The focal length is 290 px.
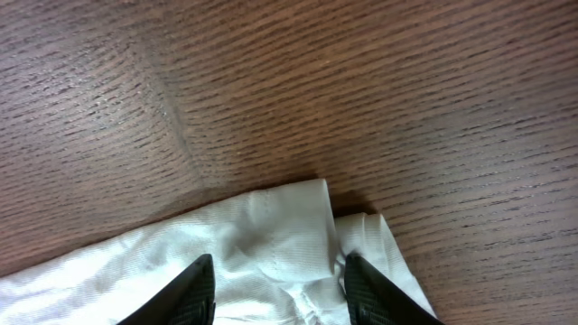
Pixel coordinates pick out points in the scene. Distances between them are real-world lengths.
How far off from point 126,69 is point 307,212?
0.071 m

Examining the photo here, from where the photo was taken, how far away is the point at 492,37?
7.8 cm

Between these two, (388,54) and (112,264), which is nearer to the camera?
(388,54)

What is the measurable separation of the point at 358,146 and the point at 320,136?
0.48 inches

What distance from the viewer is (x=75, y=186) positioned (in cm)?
10.3

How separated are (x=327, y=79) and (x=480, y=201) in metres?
0.065

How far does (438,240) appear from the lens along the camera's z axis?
103mm

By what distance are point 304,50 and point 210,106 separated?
3.2cm

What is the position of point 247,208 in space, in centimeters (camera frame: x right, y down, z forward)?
(-1.3, 1.6, 10.0)

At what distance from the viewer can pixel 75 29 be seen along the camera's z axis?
0.082 meters

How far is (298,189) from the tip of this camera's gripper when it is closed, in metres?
0.026

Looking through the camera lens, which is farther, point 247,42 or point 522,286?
point 522,286

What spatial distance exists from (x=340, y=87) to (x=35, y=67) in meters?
0.091

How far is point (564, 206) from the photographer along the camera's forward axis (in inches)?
3.74

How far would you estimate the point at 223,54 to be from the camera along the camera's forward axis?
0.271 ft

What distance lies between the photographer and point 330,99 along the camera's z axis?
86mm

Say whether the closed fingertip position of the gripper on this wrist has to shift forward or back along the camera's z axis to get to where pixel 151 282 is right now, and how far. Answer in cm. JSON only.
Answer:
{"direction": "forward", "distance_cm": 1.9}

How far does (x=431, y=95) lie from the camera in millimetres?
84

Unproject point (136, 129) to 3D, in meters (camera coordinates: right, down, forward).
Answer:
(-0.048, -0.010, 0.093)

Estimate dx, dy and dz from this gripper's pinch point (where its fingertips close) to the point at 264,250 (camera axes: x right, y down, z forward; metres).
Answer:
(-0.008, -0.004, 0.007)

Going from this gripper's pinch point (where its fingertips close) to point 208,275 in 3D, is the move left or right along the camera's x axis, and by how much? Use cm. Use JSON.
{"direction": "left", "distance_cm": 2.3}

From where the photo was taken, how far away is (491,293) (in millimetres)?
111

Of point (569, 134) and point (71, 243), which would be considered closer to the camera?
point (569, 134)

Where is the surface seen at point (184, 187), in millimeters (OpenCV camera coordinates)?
(-35, 9, 100)

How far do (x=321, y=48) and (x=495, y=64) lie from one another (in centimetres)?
4.8
